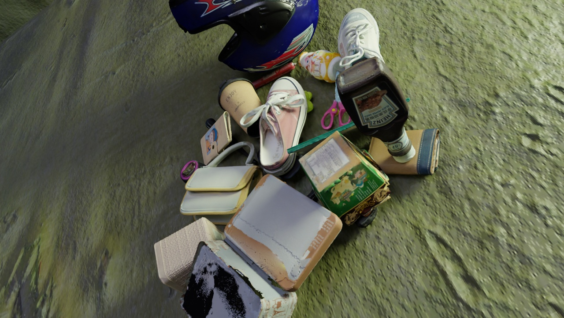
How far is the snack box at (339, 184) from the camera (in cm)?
64.5
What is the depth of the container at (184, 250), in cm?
75.2
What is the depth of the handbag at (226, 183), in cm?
83.2
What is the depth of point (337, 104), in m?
0.80
